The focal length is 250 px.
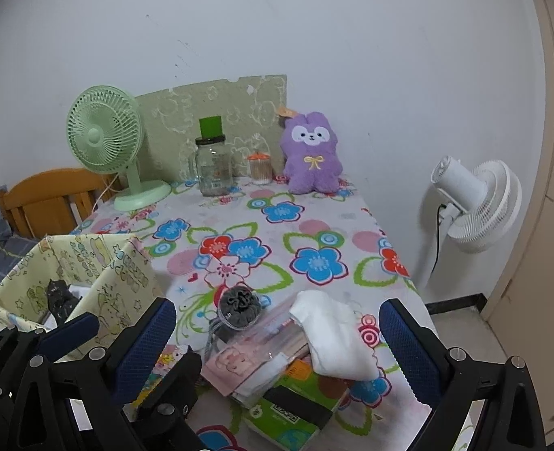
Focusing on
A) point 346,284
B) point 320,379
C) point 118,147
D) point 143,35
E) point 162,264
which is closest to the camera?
point 320,379

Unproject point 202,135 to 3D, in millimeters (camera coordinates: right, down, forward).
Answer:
(-168, -204, 522)

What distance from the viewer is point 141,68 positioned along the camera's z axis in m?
0.536

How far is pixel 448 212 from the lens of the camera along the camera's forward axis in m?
0.568

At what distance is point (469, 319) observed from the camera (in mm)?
947

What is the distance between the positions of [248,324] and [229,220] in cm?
28.2

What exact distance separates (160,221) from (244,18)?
556mm

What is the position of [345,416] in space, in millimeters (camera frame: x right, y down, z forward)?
(57, 159, 157)

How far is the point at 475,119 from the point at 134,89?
42.13 inches

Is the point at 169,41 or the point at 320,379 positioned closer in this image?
the point at 320,379

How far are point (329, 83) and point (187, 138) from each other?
41.8cm

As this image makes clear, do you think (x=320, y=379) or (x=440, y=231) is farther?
(x=440, y=231)

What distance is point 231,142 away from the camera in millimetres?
657

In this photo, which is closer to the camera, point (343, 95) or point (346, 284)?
point (346, 284)

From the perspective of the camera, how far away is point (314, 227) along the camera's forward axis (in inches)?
16.88

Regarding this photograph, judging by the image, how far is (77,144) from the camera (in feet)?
1.363

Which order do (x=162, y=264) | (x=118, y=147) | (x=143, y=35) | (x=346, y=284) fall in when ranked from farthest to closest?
(x=143, y=35) > (x=118, y=147) > (x=162, y=264) > (x=346, y=284)

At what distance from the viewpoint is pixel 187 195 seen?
60.1 cm

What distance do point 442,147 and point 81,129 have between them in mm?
980

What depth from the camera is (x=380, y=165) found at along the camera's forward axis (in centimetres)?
67.5

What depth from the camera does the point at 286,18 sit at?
1.579 ft

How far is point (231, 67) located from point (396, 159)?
21.03 inches

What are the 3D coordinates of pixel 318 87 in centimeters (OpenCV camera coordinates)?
(10.7, -36.2, 57.8)
